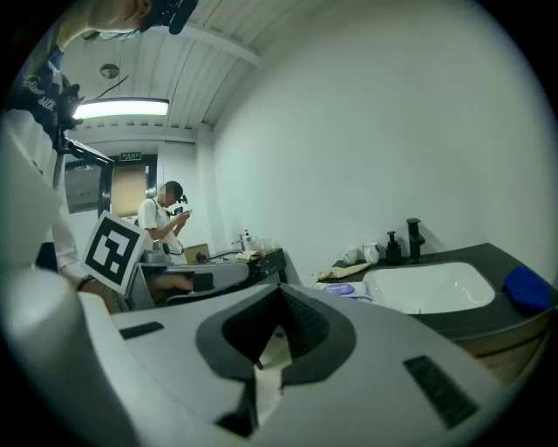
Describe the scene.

A fisheye view from a gripper shows a room with white walls and a white sink set in a dark counter, with a black faucet and a dark bottle beside it. A person in a white top stands in the background looking at something in their hands, and part of another person is close by at the left. A long bright light hangs from the ceiling.

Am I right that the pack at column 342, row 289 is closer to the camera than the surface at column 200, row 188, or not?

Yes.

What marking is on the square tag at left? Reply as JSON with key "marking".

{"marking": "black and white blocky square code"}

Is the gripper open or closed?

The gripper looks open, with a gap between its jaws.

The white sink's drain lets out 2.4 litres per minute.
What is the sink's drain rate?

2.4 litres per minute

